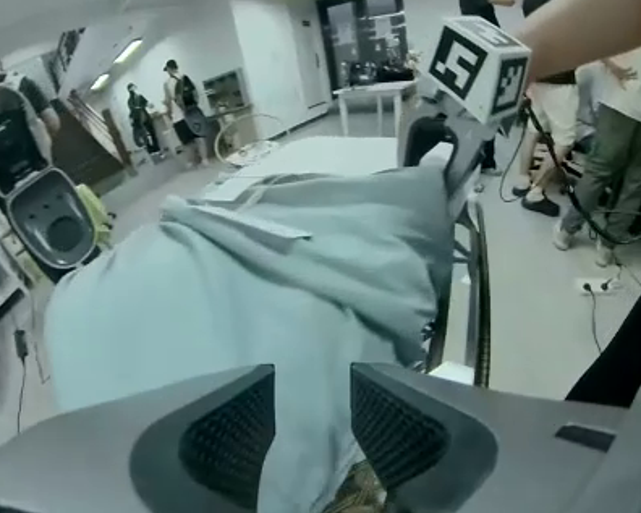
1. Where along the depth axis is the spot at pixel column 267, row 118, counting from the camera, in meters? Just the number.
3.740
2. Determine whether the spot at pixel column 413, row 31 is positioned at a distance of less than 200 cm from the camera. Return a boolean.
false
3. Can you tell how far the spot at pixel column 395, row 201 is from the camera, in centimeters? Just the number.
24.9
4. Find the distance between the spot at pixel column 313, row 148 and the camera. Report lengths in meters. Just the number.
0.451
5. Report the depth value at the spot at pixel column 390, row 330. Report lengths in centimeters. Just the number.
18.5
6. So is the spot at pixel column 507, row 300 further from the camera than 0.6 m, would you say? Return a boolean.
true
